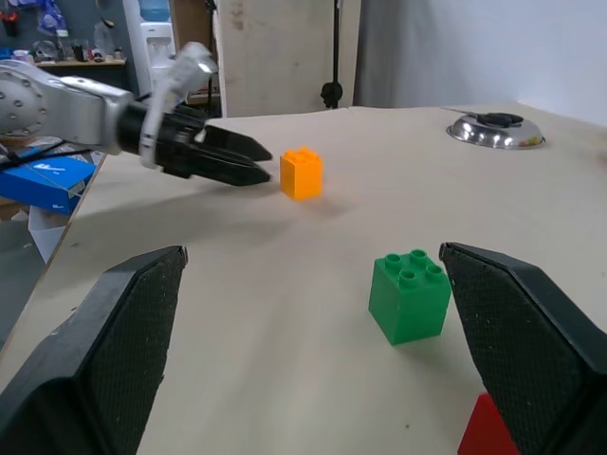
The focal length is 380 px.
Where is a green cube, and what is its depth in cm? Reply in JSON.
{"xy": [410, 288], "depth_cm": 19.7}
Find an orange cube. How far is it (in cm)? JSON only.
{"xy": [300, 166], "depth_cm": 35.5}
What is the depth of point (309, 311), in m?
0.237
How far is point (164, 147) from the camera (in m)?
0.320
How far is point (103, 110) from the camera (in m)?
0.320
